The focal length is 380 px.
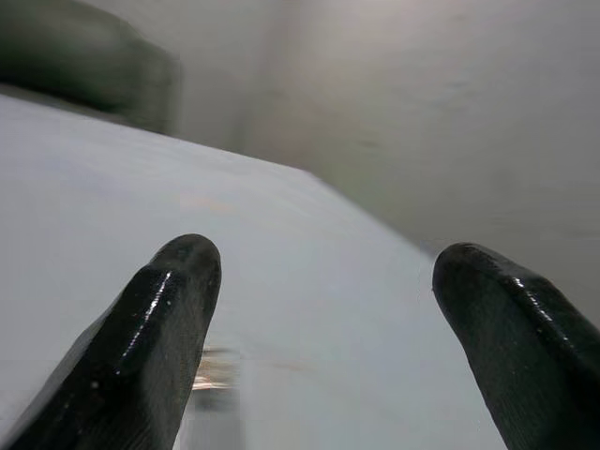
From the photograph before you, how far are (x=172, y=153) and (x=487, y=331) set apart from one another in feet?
2.159

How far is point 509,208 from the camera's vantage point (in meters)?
0.846

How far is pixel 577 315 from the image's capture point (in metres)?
0.066

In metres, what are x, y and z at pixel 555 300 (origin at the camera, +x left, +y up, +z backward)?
(-0.046, -0.014, -0.069)

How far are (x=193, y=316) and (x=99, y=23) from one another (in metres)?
1.197

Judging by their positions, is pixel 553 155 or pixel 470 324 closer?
pixel 470 324

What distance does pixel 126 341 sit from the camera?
0.059m

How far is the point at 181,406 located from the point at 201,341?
0.049 ft

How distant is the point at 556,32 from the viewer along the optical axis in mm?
828

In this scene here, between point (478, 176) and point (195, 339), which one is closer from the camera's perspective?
point (195, 339)

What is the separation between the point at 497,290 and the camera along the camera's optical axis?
0.251 feet

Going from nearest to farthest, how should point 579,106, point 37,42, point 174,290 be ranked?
point 174,290
point 579,106
point 37,42

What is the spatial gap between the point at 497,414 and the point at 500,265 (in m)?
0.030

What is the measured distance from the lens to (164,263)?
7.9cm

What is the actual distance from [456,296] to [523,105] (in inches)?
36.89

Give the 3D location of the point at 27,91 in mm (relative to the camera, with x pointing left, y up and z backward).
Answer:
(730, 355, -995)

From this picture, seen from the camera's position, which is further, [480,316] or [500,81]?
[500,81]

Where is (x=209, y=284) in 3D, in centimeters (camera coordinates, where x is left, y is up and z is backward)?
(2.3, -1.4, -9.2)

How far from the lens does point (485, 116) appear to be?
90.9 cm

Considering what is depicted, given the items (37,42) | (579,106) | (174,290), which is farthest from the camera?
(37,42)

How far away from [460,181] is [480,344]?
36.58 inches

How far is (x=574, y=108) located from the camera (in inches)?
31.60

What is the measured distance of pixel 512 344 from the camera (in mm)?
70
